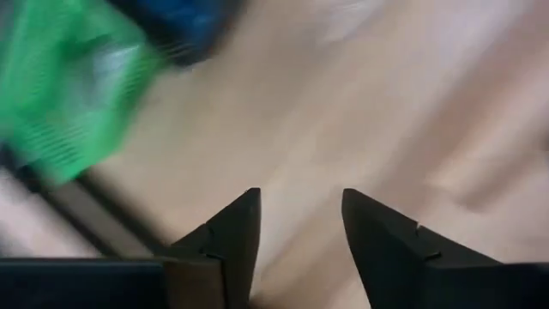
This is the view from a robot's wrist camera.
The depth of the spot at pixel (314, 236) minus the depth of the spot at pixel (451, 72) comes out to 6 centimeters.
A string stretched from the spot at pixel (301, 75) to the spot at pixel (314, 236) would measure 15 centimeters.
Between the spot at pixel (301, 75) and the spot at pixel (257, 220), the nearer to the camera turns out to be the spot at pixel (257, 220).
